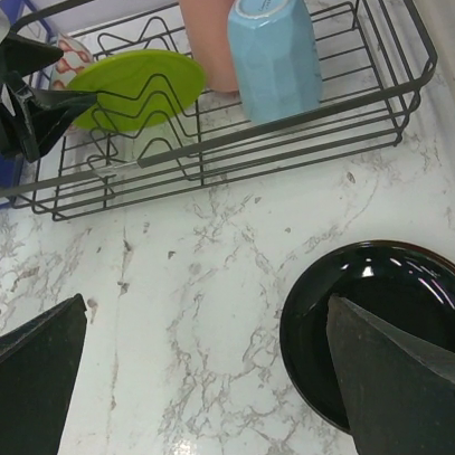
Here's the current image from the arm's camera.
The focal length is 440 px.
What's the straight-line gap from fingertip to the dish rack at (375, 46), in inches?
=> 17.5 inches
